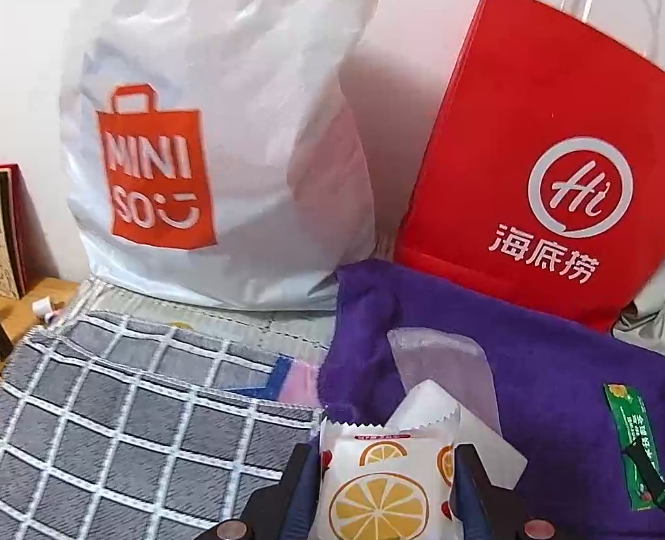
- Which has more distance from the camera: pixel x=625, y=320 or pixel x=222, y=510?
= pixel x=625, y=320
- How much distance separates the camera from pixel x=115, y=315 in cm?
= 28
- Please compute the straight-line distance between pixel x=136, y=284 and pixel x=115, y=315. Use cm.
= 3
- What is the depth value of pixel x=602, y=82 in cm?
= 20
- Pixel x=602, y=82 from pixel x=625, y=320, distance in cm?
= 28
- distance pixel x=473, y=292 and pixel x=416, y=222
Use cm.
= 8
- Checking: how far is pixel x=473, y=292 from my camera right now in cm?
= 32
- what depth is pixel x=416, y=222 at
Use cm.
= 31
